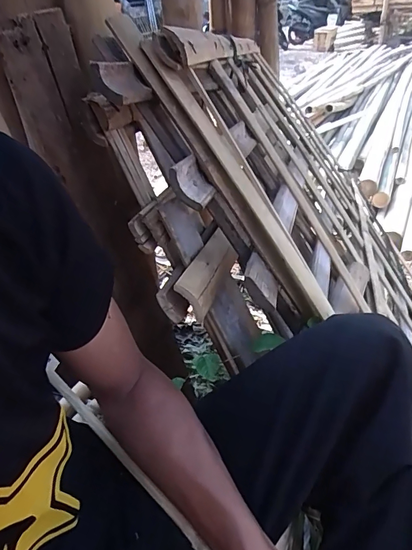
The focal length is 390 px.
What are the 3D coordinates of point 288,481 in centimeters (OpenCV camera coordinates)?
(6.9, 17.3, 32.9)

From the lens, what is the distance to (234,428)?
377mm

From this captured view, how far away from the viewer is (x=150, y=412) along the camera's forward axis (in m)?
0.372

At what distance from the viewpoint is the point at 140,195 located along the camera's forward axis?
469mm

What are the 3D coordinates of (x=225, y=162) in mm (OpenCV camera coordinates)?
(21, -122, 427)

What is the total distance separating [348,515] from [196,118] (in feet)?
1.346

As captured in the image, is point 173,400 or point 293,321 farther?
point 293,321

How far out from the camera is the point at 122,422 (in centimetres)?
38.5

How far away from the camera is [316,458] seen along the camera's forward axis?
327 millimetres

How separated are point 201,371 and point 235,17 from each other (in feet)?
4.227

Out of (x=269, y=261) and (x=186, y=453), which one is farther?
(x=269, y=261)

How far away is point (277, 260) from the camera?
1.506 ft

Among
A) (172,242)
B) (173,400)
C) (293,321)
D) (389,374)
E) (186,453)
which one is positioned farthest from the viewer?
(293,321)

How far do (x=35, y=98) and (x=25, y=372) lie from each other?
35.7cm

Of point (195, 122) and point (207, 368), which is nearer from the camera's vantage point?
point (195, 122)

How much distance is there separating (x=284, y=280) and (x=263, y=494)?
22.8cm

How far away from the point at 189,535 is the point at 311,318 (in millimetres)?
253

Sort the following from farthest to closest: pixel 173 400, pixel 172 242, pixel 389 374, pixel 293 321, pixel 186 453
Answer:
pixel 293 321
pixel 172 242
pixel 173 400
pixel 186 453
pixel 389 374

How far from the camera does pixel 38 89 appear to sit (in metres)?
0.457

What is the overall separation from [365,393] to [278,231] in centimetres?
20.1

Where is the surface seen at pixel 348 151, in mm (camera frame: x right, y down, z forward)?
(980, -846, 2704)

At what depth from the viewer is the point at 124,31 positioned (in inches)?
15.90

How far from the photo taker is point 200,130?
42.1 cm
